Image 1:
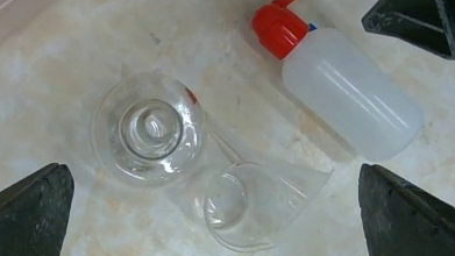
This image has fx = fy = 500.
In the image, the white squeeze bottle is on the right.
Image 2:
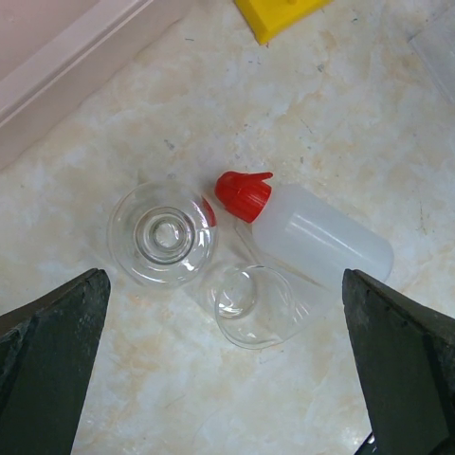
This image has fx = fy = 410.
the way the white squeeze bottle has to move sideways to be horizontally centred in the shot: left.
